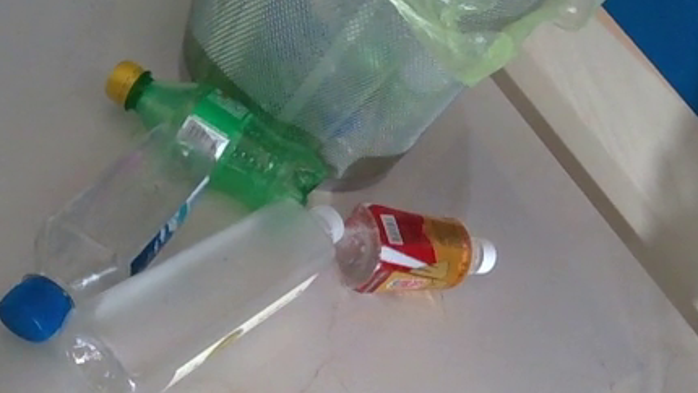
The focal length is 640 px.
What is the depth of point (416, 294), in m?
0.52
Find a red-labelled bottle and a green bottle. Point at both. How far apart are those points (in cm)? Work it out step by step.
Red-labelled bottle: at (406, 250), depth ≈ 45.5 cm
Green bottle: at (236, 153), depth ≈ 44.5 cm
Difference across the image ≈ 13.7 cm
Depth difference = 45.5 − 44.5 = 1.0 cm
Straight-line distance = √(difference across the image² + depth difference²) = √(13.7² + 1.0²) = 13.7 cm
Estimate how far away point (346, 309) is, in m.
0.47
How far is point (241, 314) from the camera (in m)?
0.38
